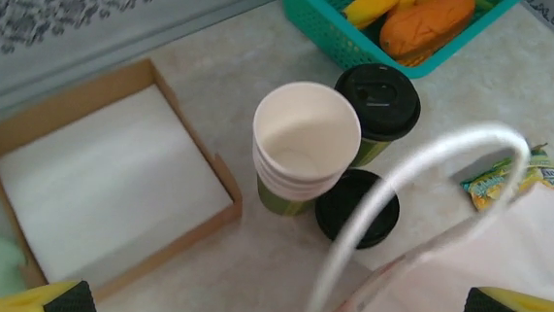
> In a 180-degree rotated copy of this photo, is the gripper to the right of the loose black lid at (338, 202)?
yes
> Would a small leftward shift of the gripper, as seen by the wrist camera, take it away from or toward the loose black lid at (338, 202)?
away from
